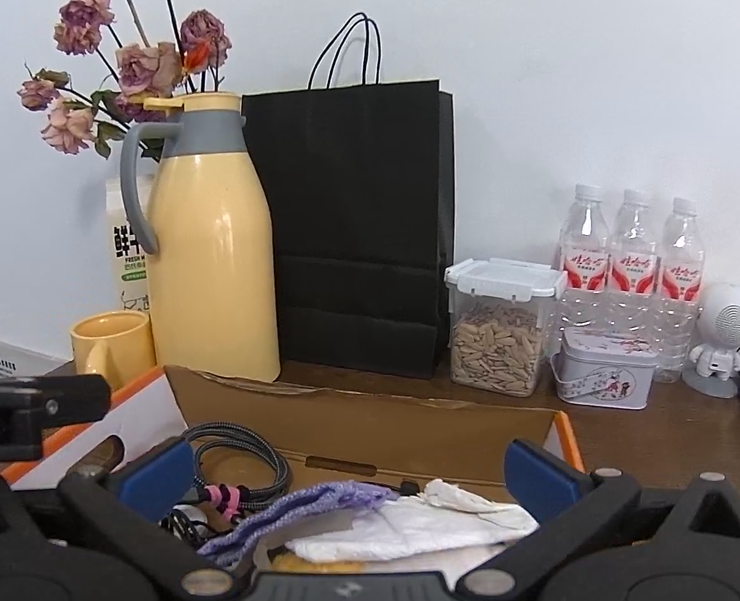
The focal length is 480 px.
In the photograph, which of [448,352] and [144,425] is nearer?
[144,425]

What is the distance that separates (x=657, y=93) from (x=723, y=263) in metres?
0.231

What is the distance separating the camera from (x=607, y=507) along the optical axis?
0.072 m

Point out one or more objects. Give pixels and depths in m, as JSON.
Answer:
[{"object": "purple cloth", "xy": [286, 515], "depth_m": 0.182}]

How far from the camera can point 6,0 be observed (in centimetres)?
75.5

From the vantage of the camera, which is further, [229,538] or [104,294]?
[104,294]

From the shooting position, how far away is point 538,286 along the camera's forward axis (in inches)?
18.05

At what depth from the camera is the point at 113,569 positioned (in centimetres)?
5.1

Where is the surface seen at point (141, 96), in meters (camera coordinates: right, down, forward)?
(-0.255, -0.235, 0.466)

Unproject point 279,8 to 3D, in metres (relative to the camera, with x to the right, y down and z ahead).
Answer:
(-0.125, -0.427, 0.596)

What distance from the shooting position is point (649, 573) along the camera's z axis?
5.0cm

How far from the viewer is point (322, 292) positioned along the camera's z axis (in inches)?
22.31

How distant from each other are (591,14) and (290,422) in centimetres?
58.6

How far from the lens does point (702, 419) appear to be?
1.406ft

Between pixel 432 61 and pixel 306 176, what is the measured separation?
225 mm

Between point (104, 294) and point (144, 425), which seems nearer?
point (144, 425)

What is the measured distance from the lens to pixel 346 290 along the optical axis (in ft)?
1.824

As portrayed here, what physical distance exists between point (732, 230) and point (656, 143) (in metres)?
0.154
